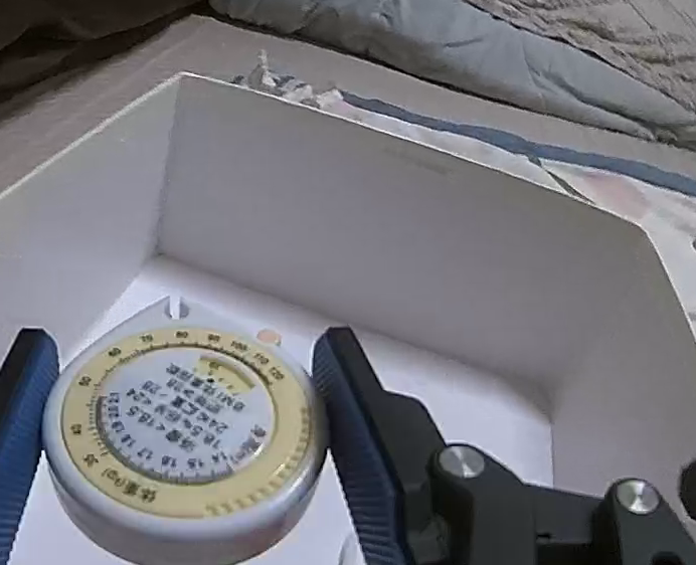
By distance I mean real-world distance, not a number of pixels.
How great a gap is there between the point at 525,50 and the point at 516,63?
0.03 m

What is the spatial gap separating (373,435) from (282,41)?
2.541 feet

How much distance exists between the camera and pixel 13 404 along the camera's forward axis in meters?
0.09

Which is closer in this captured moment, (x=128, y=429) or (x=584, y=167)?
(x=128, y=429)

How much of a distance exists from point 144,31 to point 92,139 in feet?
1.67

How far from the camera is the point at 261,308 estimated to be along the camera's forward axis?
348 mm

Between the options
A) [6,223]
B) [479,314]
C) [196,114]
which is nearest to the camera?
[6,223]

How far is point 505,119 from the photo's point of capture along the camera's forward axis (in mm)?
740

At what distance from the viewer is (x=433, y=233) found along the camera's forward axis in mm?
323

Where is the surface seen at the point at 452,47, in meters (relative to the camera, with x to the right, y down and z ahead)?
(0.148, -0.297, 0.769)

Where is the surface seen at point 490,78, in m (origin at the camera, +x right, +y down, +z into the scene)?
(0.198, -0.256, 0.778)

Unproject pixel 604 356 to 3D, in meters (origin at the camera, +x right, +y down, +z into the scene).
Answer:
(0.138, 0.042, 0.310)

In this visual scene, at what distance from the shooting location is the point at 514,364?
0.36 metres

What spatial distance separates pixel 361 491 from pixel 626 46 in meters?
0.88

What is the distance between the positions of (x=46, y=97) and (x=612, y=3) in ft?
2.54

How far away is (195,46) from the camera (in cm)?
68.8

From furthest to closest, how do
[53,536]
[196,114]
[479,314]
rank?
1. [479,314]
2. [196,114]
3. [53,536]

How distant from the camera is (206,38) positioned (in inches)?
28.52

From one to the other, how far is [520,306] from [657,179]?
35.8 centimetres

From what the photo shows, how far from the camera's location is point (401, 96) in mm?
719

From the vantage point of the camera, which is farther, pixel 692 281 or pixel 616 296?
pixel 692 281

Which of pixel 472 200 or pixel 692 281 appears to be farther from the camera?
pixel 692 281

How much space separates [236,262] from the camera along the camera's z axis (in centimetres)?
35.1
